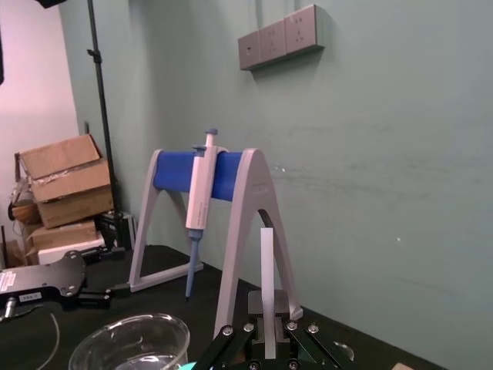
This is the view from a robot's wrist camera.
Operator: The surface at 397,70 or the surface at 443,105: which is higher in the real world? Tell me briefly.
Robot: It's the surface at 397,70.
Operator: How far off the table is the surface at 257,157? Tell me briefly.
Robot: Its height is 262 millimeters.
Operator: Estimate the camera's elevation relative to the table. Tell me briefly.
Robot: The camera is at 291 millimeters.
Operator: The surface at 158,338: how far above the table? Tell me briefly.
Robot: It's 99 millimeters up.
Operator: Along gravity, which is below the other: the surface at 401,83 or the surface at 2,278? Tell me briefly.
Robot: It's the surface at 2,278.
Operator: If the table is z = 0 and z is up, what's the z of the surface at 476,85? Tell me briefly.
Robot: It's 355 millimeters up.
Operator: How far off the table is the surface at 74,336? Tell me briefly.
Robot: It's 0 millimeters up.
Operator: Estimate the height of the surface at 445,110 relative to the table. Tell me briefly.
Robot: It's 317 millimeters up.
